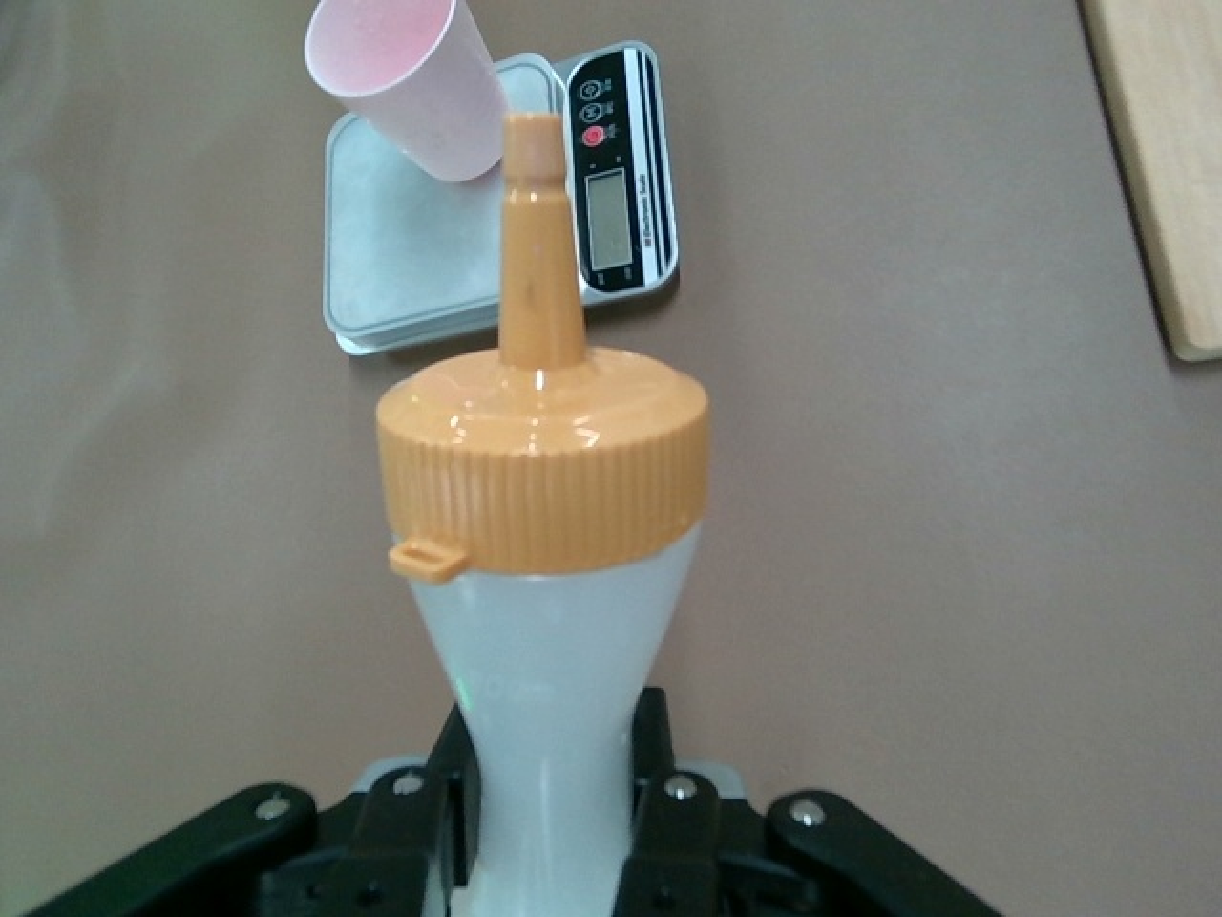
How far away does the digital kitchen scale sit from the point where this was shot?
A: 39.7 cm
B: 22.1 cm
A
